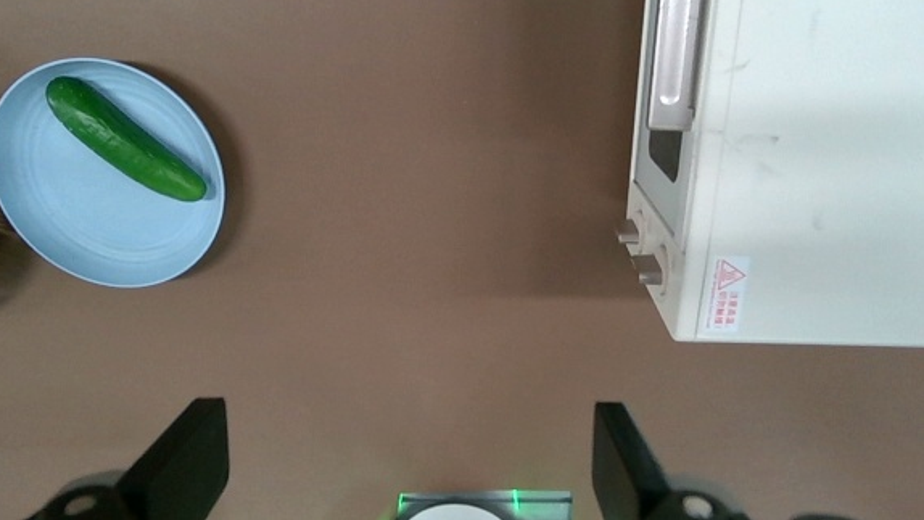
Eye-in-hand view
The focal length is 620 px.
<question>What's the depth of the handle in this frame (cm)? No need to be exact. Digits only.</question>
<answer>36</answer>
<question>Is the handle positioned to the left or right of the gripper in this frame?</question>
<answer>right</answer>
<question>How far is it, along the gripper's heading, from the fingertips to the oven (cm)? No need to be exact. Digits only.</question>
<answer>21</answer>
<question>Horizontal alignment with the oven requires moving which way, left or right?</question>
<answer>right</answer>
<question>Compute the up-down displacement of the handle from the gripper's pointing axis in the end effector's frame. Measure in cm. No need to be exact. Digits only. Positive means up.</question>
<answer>13</answer>
